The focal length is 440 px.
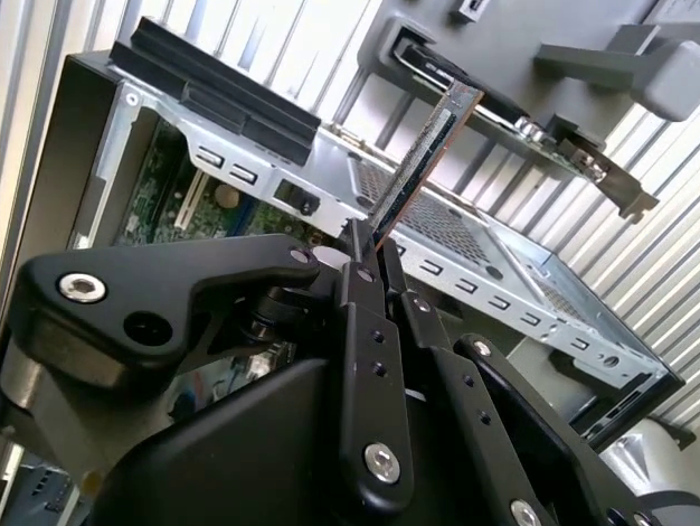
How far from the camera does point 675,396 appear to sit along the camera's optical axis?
0.510 m

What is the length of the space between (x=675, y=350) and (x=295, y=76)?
1.574 ft

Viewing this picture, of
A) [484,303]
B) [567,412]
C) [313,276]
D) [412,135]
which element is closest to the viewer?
[313,276]

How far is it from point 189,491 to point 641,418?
1.045ft

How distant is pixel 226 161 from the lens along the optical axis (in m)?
0.184

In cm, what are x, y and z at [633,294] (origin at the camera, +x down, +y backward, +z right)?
(3.2, -43.8, 28.2)

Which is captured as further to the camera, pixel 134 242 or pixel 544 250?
pixel 544 250

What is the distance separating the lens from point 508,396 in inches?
4.06

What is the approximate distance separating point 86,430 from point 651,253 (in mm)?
481

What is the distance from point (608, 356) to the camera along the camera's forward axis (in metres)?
0.251

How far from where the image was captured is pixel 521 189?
37.9 cm

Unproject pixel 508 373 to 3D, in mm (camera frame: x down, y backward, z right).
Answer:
(27, -109, 39)

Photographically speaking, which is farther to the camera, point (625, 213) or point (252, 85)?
point (625, 213)

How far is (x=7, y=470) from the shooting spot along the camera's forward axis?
28.8 cm

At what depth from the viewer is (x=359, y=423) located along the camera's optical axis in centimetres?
6.8

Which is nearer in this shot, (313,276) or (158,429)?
(158,429)

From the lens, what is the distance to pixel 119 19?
0.301 meters

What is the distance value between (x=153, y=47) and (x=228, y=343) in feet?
0.511

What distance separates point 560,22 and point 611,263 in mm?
224

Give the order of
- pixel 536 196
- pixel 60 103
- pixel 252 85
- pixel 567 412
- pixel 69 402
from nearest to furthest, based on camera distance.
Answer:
pixel 69 402 < pixel 60 103 < pixel 252 85 < pixel 567 412 < pixel 536 196

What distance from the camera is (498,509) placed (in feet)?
0.208

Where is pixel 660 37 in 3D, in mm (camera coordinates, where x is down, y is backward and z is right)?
(-149, -292, 205)
